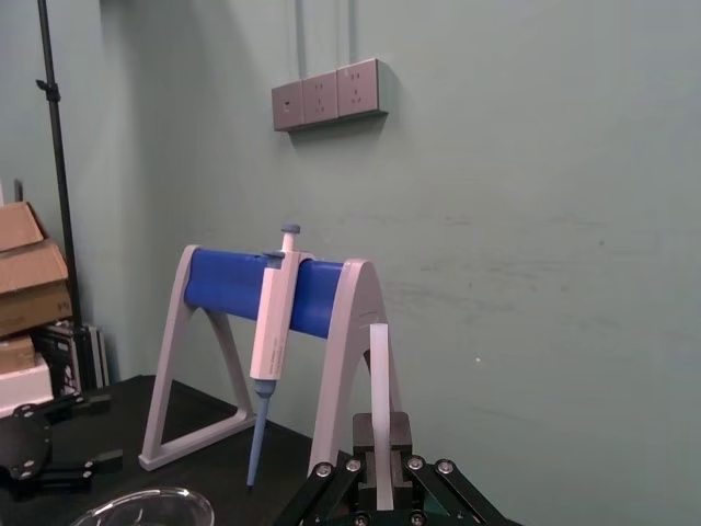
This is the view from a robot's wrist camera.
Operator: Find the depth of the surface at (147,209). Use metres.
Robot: ~1.310 m
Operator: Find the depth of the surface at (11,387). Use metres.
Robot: ~1.422 m
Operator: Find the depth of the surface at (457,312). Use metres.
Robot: ~0.738 m
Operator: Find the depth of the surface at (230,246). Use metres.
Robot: ~1.087 m
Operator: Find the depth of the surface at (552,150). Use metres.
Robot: ~0.619 m
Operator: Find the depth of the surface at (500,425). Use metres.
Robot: ~0.717 m
